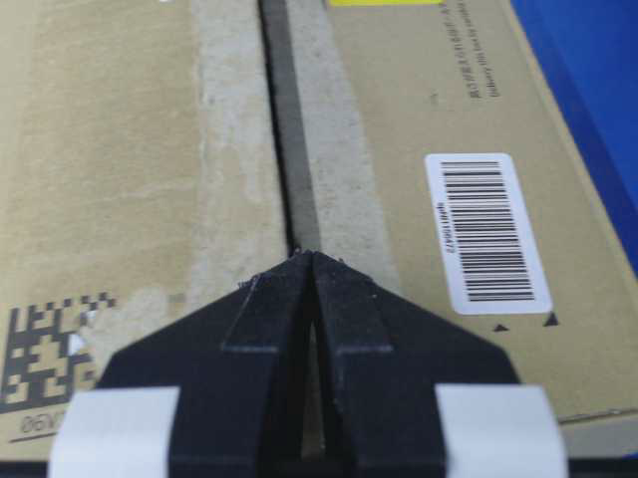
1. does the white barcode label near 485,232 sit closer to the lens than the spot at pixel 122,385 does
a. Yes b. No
b
